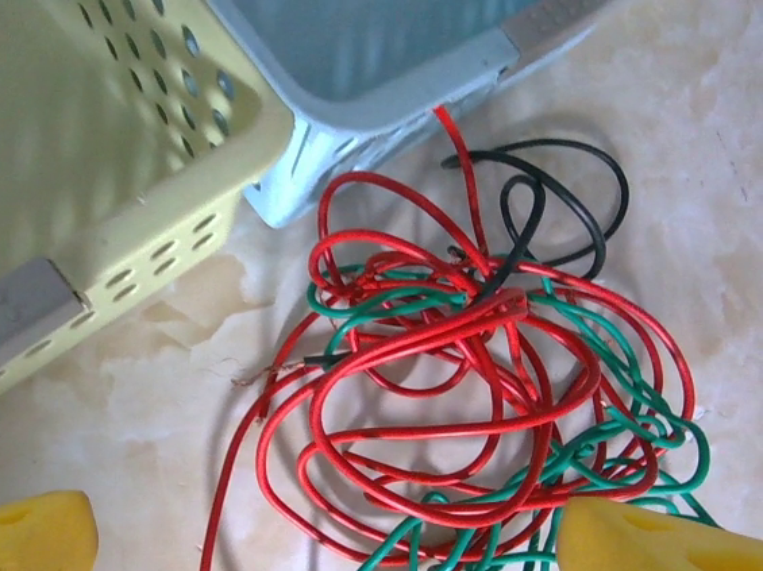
the blue basket at (362, 68) L/R = right
tool tip to the blue basket at (362, 68) along axis (cm) = 18.4
fingertips → the yellow basket at (83, 141) (cm) = 16.6
the blue basket at (362, 68) offset above or below gripper aim (wrist camera) (cm; count down as positive) = -7.3
